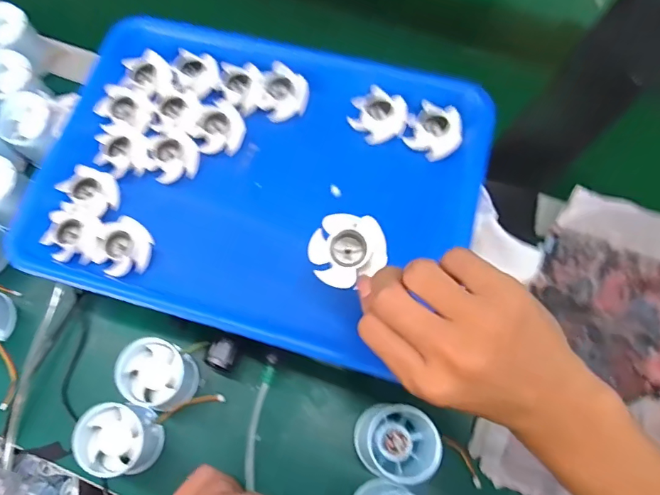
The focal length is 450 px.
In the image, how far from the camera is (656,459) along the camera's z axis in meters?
0.238

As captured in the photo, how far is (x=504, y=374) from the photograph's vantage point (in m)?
0.219

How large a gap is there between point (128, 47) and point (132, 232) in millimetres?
179

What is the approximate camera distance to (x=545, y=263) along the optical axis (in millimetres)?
425

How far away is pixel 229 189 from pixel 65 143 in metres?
0.141

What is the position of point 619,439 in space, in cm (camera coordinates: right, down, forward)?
(14.4, 9.8, 24.2)

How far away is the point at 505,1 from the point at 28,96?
2.488 feet

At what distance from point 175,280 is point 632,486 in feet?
1.026

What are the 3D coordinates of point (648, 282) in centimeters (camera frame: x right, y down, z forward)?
(27.5, 3.3, 43.8)

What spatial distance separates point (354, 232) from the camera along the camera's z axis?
0.881ft

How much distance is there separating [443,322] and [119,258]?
23.4 cm

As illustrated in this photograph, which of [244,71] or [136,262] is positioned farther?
[244,71]

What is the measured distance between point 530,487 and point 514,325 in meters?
0.220

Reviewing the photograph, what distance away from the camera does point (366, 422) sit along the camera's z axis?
0.368 metres

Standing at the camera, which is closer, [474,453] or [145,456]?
[145,456]

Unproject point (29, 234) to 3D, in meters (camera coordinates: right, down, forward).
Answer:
(-0.229, -0.010, 0.316)

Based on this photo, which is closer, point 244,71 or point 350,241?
point 350,241

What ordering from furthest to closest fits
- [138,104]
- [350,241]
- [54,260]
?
1. [138,104]
2. [54,260]
3. [350,241]

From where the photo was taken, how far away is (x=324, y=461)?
1.175ft

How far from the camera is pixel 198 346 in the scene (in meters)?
0.372

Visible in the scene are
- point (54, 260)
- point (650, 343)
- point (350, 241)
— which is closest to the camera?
point (350, 241)

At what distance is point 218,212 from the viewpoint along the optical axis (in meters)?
0.363

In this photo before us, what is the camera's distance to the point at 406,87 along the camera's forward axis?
40.8 cm
